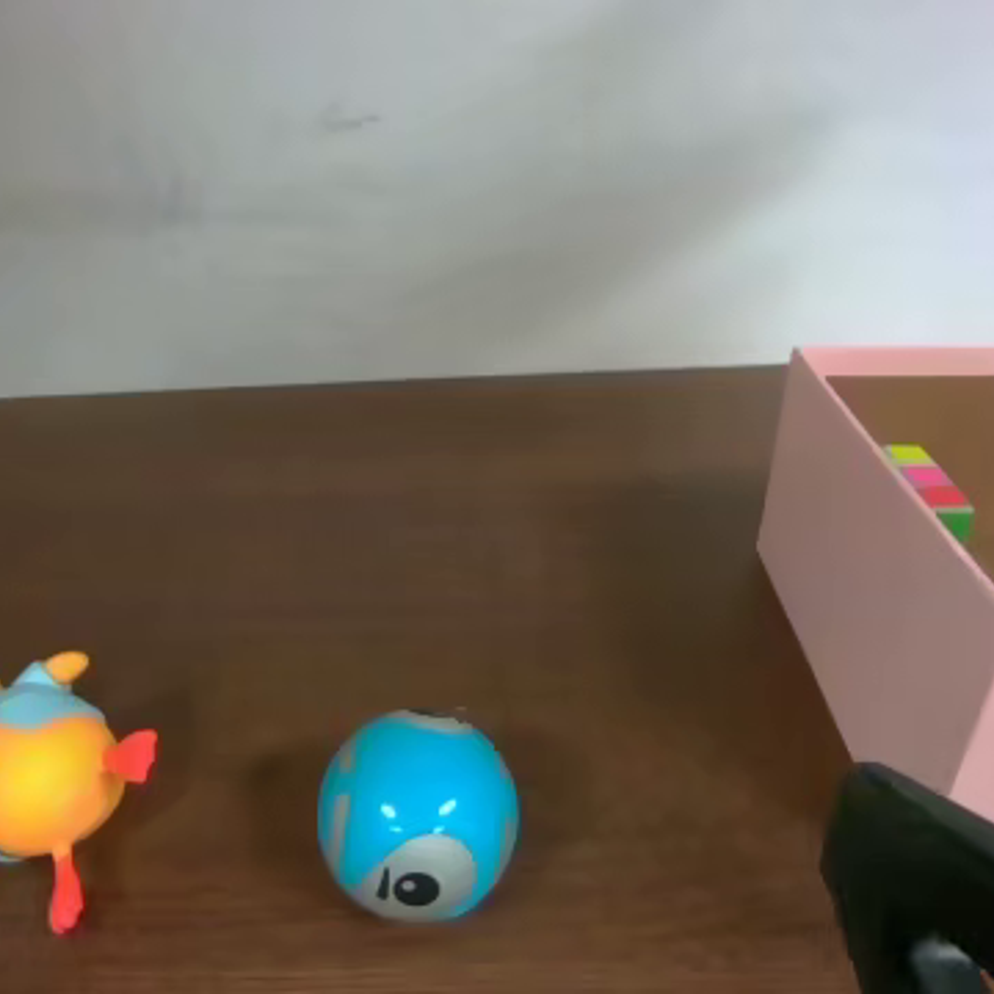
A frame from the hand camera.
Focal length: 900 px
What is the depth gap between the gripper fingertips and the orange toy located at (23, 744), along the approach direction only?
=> Close to 14.1 centimeters.
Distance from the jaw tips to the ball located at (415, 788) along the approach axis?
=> I'd say 11.4 centimeters.
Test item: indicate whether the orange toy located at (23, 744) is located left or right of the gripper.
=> From what I can see, left.
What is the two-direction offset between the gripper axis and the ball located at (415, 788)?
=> To line the gripper up with the ball located at (415, 788) in its own frame, it should move 0.2 centimeters to the right and 10.6 centimeters down.
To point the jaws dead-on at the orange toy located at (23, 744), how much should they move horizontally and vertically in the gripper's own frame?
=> Move the gripper 11.8 centimeters to the left and 11.5 centimeters down.
